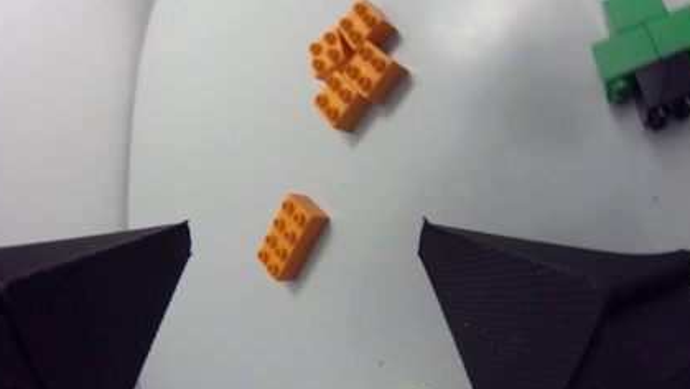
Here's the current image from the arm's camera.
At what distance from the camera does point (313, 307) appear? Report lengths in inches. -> 11.0in
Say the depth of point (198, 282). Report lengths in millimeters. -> 396mm
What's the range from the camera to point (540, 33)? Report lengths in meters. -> 0.180m
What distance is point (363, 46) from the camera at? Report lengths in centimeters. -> 24.1cm
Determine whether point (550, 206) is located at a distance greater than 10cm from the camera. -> yes
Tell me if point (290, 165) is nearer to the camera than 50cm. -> yes
